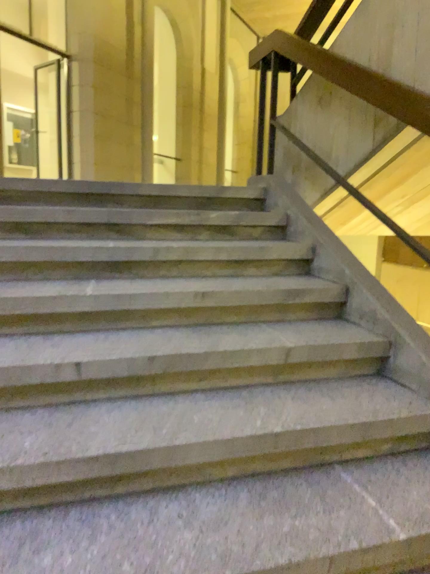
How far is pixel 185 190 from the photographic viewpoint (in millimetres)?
3141

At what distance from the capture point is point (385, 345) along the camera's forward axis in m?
1.89

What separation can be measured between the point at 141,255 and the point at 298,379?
886 millimetres

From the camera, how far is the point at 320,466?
1.50m

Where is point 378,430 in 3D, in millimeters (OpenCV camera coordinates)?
(526, 479, 1537)

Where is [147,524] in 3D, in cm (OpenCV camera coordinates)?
(-17, 61, 121)

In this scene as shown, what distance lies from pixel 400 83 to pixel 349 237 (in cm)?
80

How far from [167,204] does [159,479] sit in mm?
1809

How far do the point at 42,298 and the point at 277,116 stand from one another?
7.41 ft

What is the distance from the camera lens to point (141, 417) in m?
1.47

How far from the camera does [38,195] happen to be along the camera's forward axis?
2621 mm

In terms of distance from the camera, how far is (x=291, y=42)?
2.83 metres

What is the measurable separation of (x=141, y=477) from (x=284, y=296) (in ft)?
3.27

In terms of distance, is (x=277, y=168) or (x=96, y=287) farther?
(x=277, y=168)

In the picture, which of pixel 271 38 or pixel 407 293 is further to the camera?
pixel 271 38

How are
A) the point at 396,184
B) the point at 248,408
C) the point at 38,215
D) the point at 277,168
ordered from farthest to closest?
1. the point at 277,168
2. the point at 396,184
3. the point at 38,215
4. the point at 248,408

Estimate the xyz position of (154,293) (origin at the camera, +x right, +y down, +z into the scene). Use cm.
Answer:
(-24, 5, 190)

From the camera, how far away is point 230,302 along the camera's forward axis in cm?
199

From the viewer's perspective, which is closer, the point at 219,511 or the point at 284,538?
the point at 284,538

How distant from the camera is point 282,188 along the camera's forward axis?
10.3ft

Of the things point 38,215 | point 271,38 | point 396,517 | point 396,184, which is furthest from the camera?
point 271,38

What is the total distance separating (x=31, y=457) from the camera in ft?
4.16

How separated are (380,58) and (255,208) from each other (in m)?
1.06
